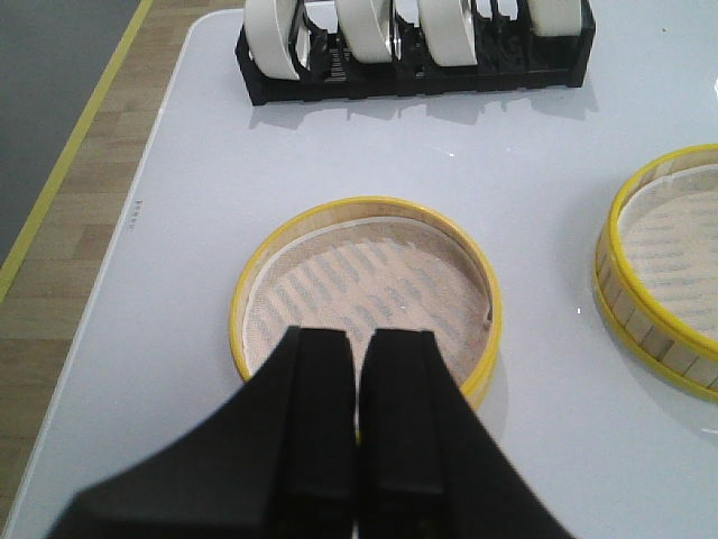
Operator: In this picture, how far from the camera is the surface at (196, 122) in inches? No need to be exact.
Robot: 27 inches
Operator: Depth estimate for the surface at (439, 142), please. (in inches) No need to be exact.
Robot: 25 inches
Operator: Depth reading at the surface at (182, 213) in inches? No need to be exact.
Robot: 24 inches
